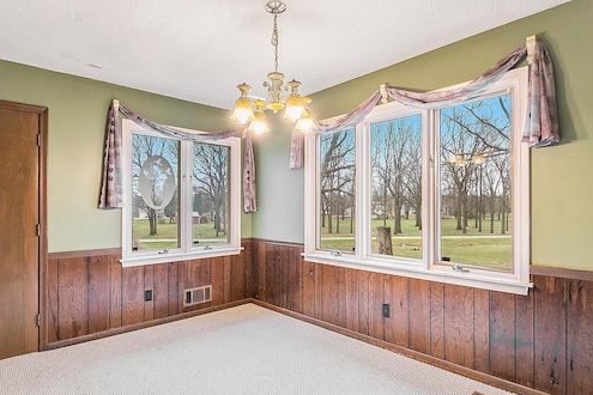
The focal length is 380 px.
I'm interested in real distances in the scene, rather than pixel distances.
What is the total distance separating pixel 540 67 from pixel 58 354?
4.33 m

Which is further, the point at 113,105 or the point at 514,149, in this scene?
the point at 113,105

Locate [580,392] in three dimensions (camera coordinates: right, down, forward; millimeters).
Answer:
(1758, 1208, 2333)

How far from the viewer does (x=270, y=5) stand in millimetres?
2364

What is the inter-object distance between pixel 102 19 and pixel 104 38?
305 mm

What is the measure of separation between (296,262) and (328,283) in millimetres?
531

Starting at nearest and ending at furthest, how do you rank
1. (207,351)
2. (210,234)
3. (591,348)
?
1. (591,348)
2. (207,351)
3. (210,234)

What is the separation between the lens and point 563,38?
244 cm

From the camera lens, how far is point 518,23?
264 cm

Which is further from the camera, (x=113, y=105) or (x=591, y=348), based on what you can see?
(x=113, y=105)

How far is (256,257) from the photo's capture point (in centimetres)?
487

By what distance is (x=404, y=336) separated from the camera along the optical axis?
10.7ft

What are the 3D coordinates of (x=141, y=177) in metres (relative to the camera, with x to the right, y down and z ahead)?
(-1.69, -0.21, 4.09)

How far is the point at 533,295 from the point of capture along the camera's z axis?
2535 mm

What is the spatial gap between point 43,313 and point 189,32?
276 cm

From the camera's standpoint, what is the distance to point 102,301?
3684 mm

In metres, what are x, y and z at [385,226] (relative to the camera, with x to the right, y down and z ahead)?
(0.85, 0.28, 3.61)

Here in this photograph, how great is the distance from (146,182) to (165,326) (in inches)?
61.8

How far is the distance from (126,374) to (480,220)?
2982mm

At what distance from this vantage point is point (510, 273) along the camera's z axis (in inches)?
106

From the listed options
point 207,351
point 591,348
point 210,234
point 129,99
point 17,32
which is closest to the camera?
point 591,348

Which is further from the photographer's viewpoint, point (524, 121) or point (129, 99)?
point (129, 99)

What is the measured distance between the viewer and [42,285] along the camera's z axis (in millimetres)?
3339
